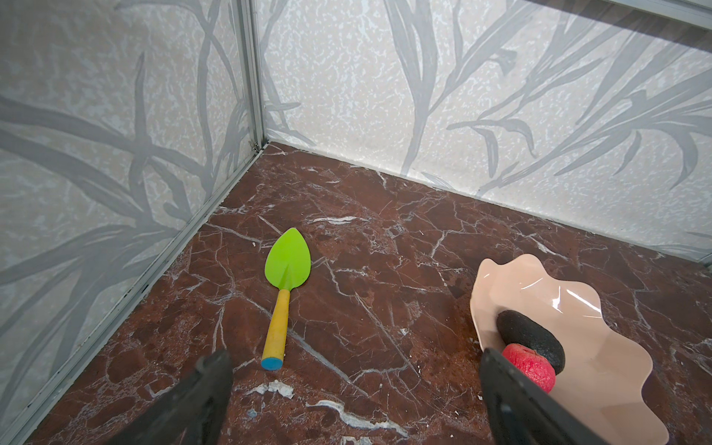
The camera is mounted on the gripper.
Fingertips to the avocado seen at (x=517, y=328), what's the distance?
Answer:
371 millimeters away.
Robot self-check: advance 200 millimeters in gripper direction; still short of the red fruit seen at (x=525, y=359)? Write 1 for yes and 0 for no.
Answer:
0
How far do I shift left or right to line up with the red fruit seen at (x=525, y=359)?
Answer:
211 millimeters to the right or so.
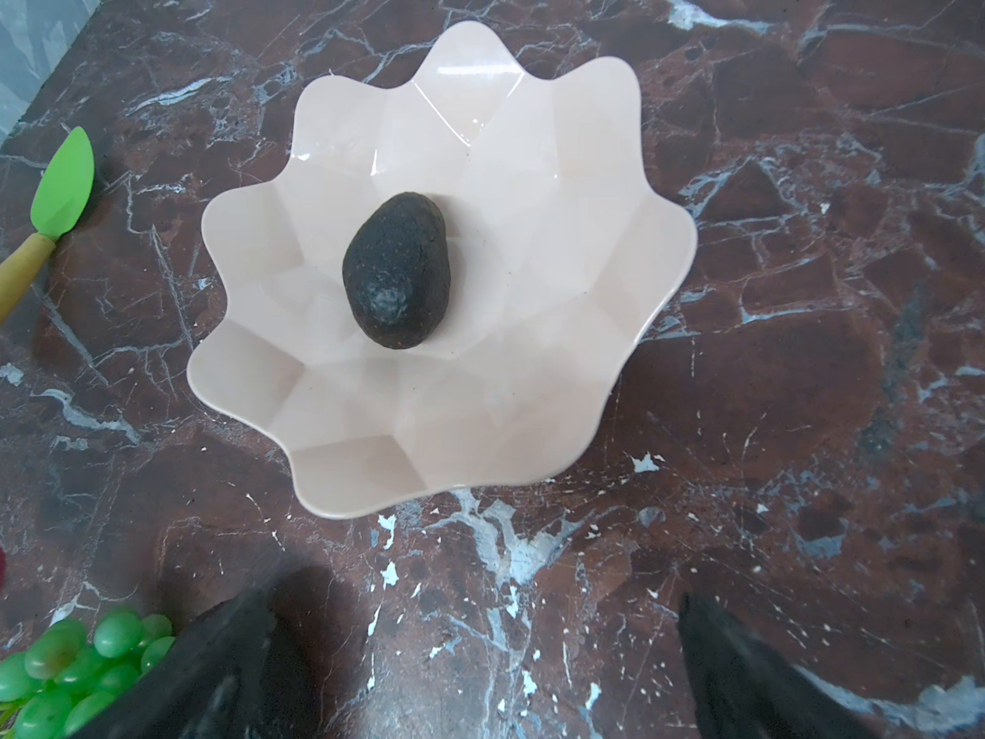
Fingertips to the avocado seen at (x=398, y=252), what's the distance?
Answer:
162 millimeters away.
